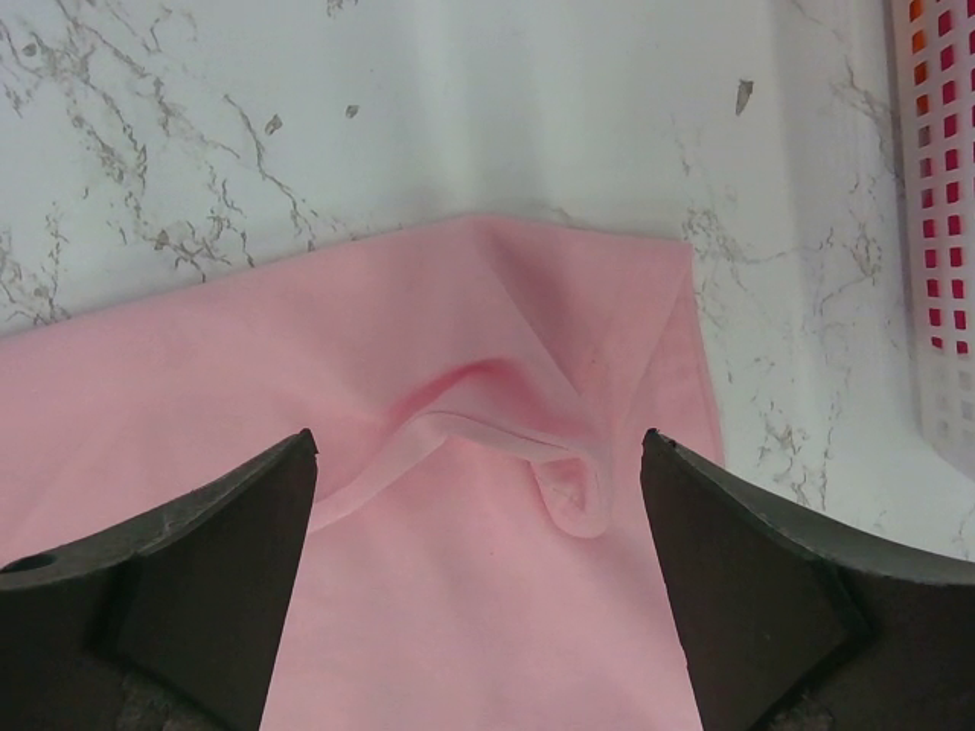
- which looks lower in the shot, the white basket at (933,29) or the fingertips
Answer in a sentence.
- The fingertips are lower in the shot.
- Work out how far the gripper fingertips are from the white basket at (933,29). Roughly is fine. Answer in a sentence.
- Measured at the fingertips, my distance to the white basket is 20 cm.
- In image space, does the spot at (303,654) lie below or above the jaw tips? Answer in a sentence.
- In the camera image, the spot at (303,654) is below the jaw tips.
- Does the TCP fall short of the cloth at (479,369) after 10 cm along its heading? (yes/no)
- No
